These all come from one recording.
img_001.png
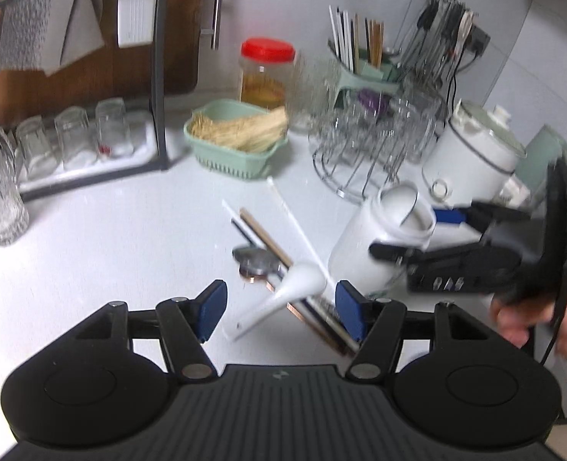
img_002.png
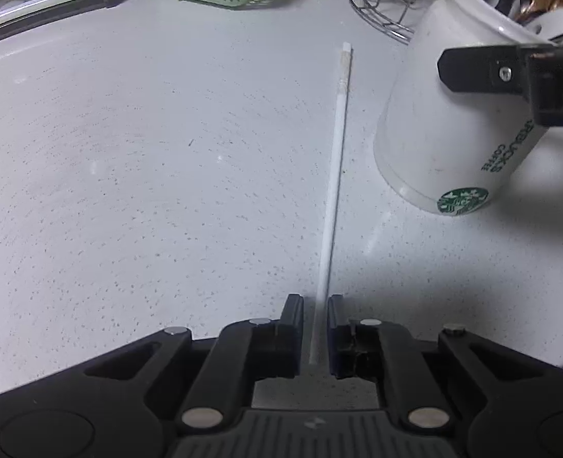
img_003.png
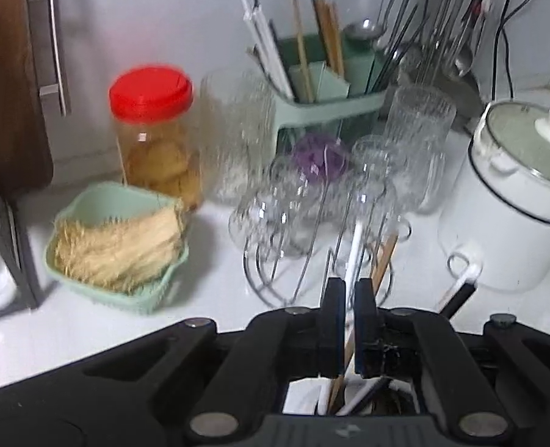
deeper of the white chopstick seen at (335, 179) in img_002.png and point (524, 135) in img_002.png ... white chopstick seen at (335, 179) in img_002.png
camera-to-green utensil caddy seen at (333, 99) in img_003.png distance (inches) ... 20
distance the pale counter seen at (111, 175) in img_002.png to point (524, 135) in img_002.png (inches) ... 9
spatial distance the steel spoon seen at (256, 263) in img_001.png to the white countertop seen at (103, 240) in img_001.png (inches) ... 8
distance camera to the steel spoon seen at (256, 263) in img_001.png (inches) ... 13
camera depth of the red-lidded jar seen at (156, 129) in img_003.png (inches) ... 18
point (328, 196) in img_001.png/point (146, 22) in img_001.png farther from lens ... point (328, 196) in img_001.png
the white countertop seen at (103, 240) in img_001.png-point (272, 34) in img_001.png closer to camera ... white countertop seen at (103, 240) in img_001.png
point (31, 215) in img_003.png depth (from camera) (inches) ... 21
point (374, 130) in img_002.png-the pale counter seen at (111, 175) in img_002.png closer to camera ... pale counter seen at (111, 175) in img_002.png
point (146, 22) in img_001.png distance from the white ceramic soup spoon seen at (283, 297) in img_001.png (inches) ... 14
